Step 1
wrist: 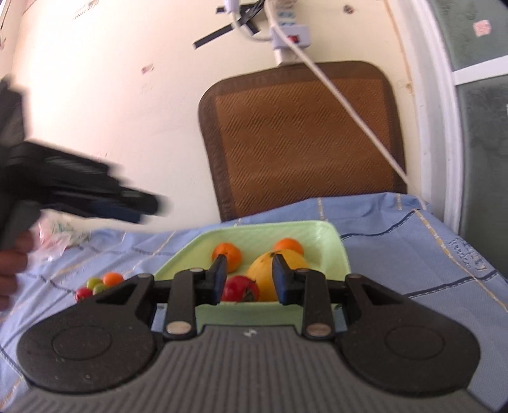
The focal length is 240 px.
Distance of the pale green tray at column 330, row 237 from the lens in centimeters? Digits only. 24.8
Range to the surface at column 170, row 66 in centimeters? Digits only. 42.8
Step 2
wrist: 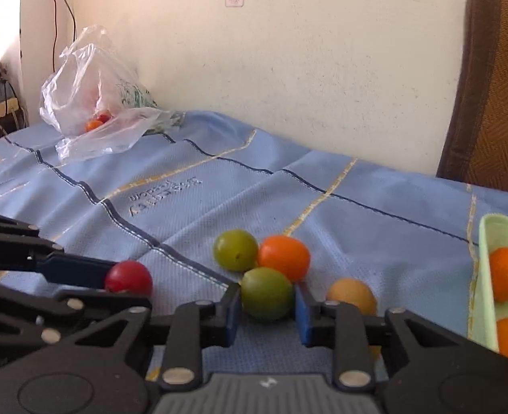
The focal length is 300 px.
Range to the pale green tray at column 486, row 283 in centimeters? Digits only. 10.9
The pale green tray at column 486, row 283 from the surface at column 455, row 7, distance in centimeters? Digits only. 31.0
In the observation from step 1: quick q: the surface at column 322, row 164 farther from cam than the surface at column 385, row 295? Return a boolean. True
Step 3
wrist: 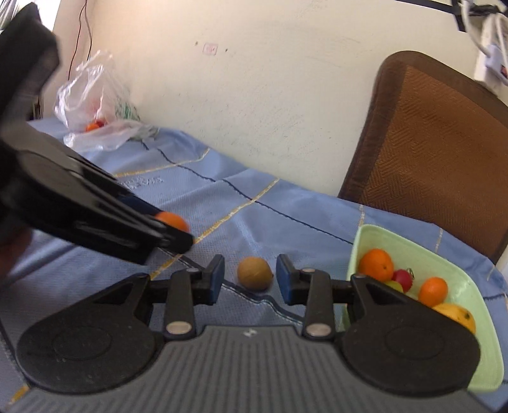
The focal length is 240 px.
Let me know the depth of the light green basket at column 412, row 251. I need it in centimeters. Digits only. 21.0
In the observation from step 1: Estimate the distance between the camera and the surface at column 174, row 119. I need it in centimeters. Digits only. 45.6
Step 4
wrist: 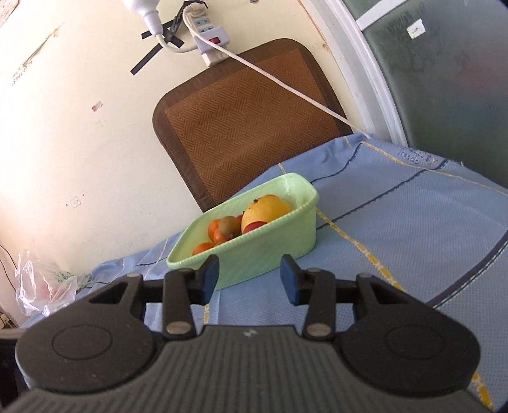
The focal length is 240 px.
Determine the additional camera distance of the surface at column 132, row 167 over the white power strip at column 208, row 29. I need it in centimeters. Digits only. 11.1
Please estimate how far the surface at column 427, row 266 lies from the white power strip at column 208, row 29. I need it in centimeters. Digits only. 53.5
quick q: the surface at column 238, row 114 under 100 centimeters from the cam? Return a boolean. True
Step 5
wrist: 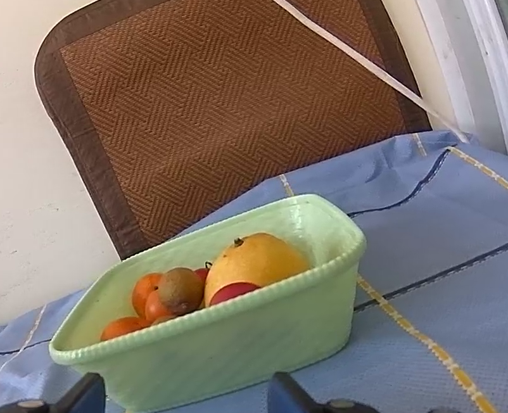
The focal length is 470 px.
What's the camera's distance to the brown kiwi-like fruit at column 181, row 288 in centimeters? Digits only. 25.9
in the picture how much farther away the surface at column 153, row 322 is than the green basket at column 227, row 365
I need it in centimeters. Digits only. 4.8
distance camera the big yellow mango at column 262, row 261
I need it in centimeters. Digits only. 24.3
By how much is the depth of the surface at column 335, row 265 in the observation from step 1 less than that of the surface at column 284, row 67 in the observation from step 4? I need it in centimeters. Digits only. 24.0
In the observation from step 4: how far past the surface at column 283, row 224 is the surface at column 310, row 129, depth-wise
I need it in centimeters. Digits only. 28.3
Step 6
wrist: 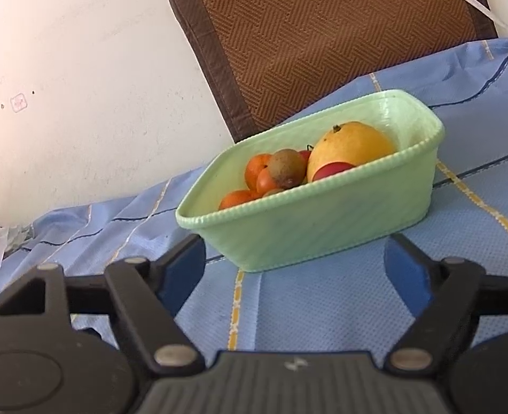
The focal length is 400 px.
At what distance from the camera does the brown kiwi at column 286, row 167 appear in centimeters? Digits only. 26.4
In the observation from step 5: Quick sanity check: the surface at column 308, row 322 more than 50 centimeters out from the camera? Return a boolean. False
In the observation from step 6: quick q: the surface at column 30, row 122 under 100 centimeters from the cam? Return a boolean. True
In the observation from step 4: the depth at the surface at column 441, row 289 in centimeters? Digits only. 10.7
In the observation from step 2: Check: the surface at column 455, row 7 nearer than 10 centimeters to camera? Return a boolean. False
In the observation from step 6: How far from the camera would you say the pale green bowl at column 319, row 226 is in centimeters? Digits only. 22.1
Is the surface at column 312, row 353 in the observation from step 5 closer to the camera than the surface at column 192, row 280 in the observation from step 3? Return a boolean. False
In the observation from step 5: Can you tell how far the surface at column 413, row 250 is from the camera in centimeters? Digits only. 31.1
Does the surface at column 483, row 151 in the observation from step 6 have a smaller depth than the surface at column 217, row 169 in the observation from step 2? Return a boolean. True
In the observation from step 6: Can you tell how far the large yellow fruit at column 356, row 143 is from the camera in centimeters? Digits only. 23.5
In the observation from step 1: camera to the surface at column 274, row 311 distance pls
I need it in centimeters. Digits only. 14.5
